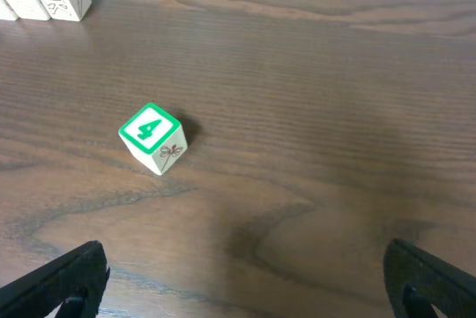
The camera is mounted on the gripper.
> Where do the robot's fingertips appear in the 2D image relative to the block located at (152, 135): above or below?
below
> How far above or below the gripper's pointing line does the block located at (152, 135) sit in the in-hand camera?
up by 0.010 meters
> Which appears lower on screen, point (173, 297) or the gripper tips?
point (173, 297)
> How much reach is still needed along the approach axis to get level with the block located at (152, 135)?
roughly 0.094 meters
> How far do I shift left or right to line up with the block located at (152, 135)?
left by 0.055 meters
